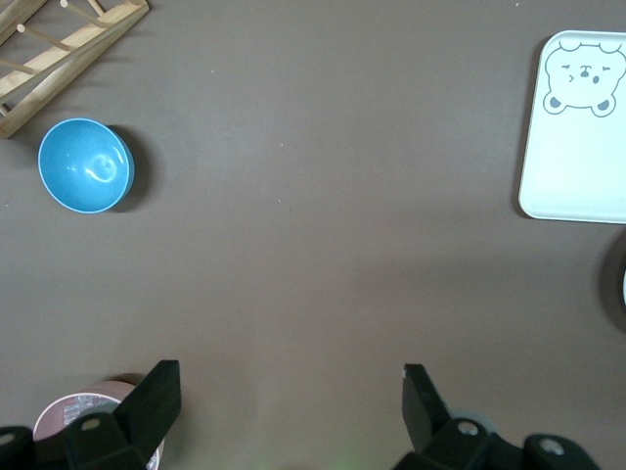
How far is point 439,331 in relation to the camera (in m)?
0.621

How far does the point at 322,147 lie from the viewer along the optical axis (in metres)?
0.576

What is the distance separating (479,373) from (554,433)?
6.84 inches

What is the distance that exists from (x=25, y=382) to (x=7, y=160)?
0.382 m

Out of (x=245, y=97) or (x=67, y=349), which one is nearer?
(x=245, y=97)

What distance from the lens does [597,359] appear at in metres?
0.622

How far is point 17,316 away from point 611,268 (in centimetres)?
98.2

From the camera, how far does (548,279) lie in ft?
1.974

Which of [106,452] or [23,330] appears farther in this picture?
[23,330]

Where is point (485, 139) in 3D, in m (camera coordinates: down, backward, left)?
(-0.150, -0.567, -0.255)

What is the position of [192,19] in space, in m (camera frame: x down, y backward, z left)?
(-0.322, -0.550, 0.181)

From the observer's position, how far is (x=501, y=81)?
55.3 cm

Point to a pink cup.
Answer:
(73, 416)

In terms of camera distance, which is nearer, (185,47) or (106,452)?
(106,452)

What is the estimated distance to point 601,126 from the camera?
1.827ft

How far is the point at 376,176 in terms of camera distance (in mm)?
582

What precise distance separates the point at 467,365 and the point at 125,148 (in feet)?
2.075

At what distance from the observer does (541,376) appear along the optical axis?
63.0 cm
